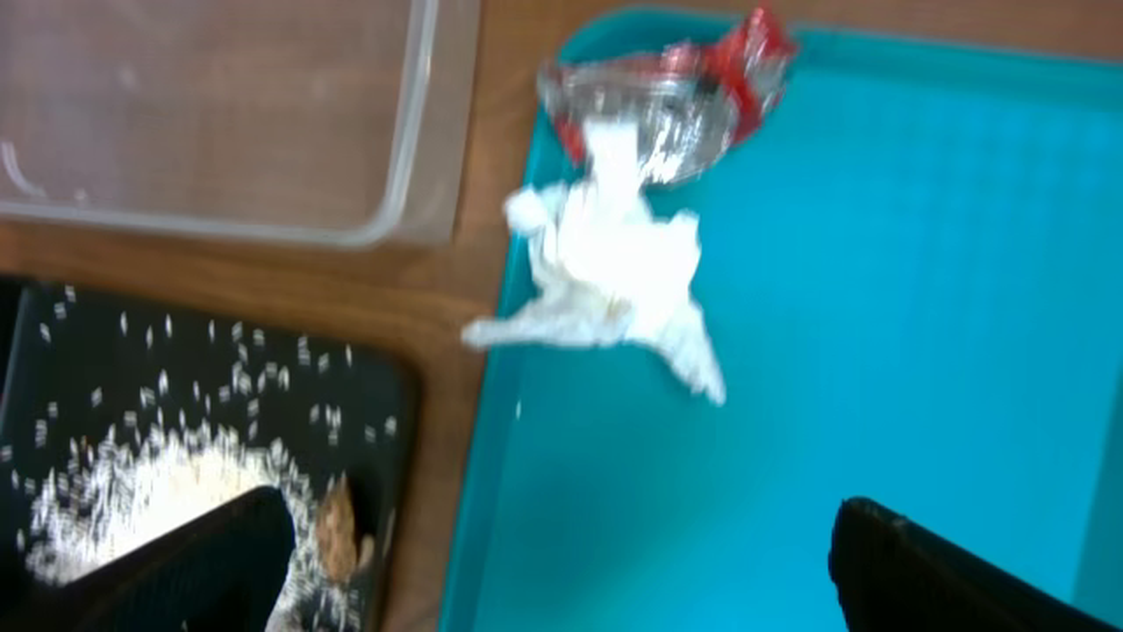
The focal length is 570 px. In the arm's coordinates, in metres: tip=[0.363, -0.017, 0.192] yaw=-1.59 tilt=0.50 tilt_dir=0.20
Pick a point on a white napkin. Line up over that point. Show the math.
White napkin: at (615, 257)
Spot straight below the gripper: (605, 397)
Gap right in the image ≈ 0.005 m
Gap up in the image ≈ 0.066 m
Image right, in the arm's axes = (cos(yaw), sin(yaw)) = (cos(-1.59), sin(-1.59)) = (-0.019, -1.000)
Image up, in the arm's axes = (-sin(yaw), cos(yaw)) = (1.000, -0.019)
Move = gap right × image right + gap up × image up = 0.005 × (-0.019, -1.000) + 0.066 × (1.000, -0.019) = (0.066, -0.006) m
New position = tip + move = (0.363, -0.017) + (0.066, -0.006) = (0.429, -0.023) m
Length of the move = √(0.066² + (-0.006)²) = 0.066 m
Lined up before moving (within 0.02 m)? 0.066 ≥ 0.02, so no
